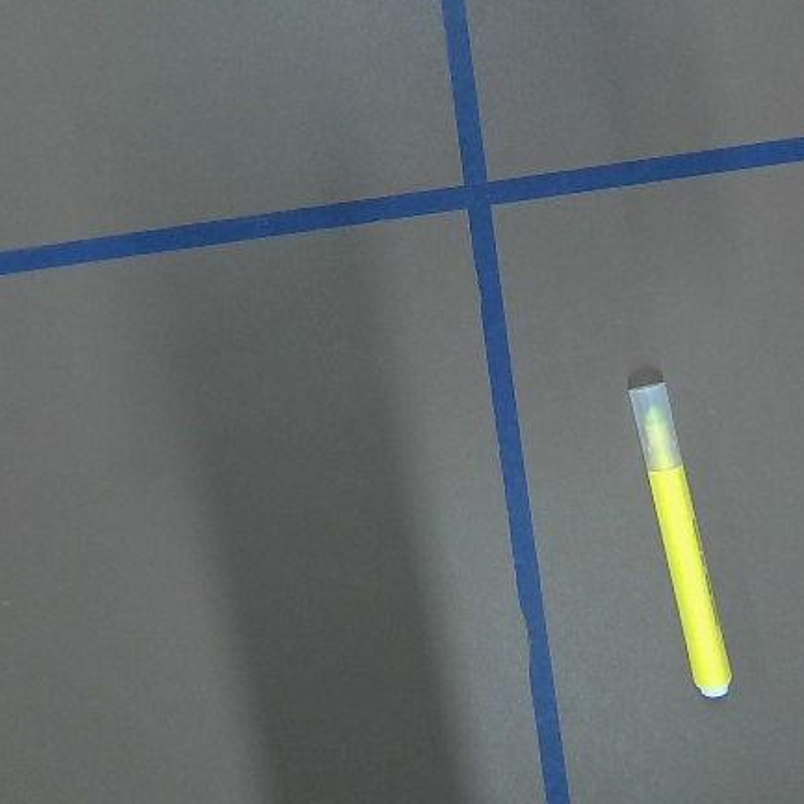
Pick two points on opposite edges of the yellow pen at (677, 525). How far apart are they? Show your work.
Actual size ≈ 13.3 cm
Endpoints: (646, 387), (716, 696)
Apparent size = √((716 - 646)² + (696 - 387)²) = 317 px
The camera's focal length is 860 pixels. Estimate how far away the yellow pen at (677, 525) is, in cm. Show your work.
Depth = focal length · actual size / apparent size = 860 · 13.3 / 317 = 36.1 cm
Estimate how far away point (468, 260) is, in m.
0.369
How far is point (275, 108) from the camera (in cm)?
37.0
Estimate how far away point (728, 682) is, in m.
0.360
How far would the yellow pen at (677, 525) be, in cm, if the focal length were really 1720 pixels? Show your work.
Depth = focal length · actual size / apparent size = 1720 · 13.3 / 317 = 72.2 cm
